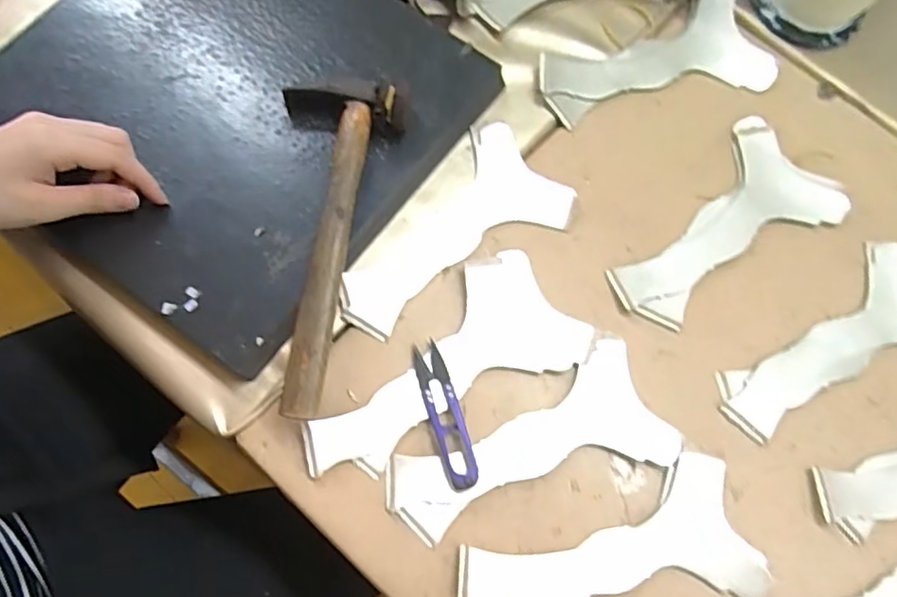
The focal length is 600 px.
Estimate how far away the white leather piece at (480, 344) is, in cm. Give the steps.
Opposite edges: (309, 474), (586, 323)
Physical size ≈ 21.8 cm
Size in the image = √((586 − 309)² + (474 − 323)²) = 315 px
Distance from the camera = focal length × physical size / size in the image = 600 × 21.8 / 315 = 41.5 cm
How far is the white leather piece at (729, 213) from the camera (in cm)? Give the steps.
Opposite edges: (775, 134), (624, 308)
Physical size ≈ 17.1 cm
Size in the image = √((775 − 624)² + (308 − 134)²) = 230 px
Distance from the camera = focal length × physical size / size in the image = 600 × 17.1 / 230 = 44.6 cm
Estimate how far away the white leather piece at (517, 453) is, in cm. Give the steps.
Opposite edges: (389, 509), (630, 372)
Physical size ≈ 18.4 cm
Size in the image = √((630 − 389)² + (509 − 372)²) = 277 px
Distance from the camera = focal length × physical size / size in the image = 600 × 18.4 / 277 = 39.9 cm
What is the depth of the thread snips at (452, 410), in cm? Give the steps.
Opposite edges: (427, 342), (471, 488)
Physical size ≈ 10.2 cm
Size in the image = √((471 − 427)² + (488 − 342)²) = 152 px
Distance from the camera = focal length × physical size / size in the image = 600 × 10.2 / 152 = 40.3 cm
